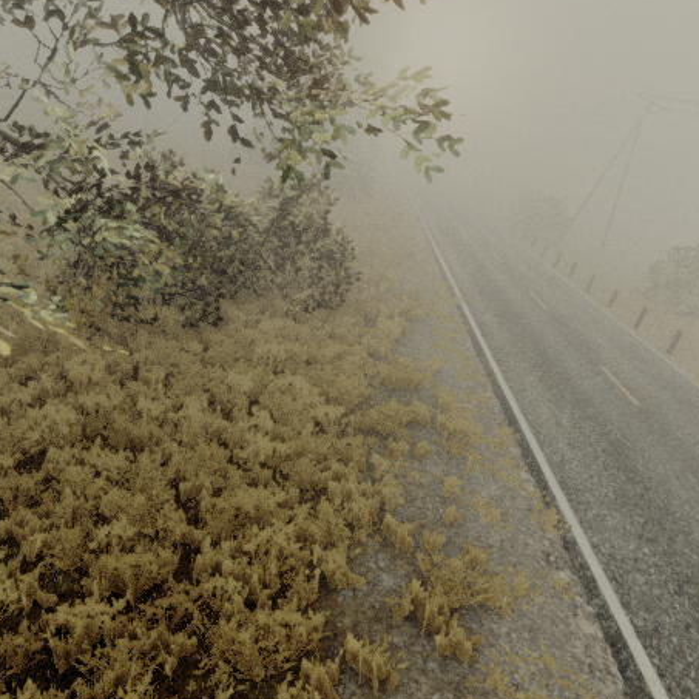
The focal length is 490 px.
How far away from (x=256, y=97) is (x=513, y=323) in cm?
1266

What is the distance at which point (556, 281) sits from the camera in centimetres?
2560

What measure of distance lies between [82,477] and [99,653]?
7.27ft

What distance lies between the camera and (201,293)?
12.1 m

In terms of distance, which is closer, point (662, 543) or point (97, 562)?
point (97, 562)

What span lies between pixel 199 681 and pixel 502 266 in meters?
23.8

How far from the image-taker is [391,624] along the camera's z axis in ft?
19.3

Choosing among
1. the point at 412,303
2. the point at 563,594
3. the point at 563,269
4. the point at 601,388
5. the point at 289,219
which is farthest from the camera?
the point at 563,269

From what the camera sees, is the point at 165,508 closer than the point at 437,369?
Yes

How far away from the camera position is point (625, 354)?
55.2 ft

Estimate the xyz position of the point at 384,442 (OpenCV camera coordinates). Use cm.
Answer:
(63, 166, 912)

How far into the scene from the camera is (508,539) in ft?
25.1

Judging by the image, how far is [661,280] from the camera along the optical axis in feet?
81.5

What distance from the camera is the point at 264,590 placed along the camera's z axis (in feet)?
18.6

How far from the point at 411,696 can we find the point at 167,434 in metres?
4.80

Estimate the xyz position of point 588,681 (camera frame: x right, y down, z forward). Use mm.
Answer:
(2692, 3729, 5887)

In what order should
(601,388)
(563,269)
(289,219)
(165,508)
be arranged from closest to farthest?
(165,508), (289,219), (601,388), (563,269)

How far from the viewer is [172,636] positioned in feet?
16.3

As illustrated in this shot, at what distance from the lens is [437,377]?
12147mm

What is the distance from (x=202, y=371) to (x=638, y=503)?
27.0ft

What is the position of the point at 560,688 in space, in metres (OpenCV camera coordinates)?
(2.31, 3.70, 5.71)

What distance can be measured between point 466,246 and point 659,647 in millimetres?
24398

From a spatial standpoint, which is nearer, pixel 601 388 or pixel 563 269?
pixel 601 388
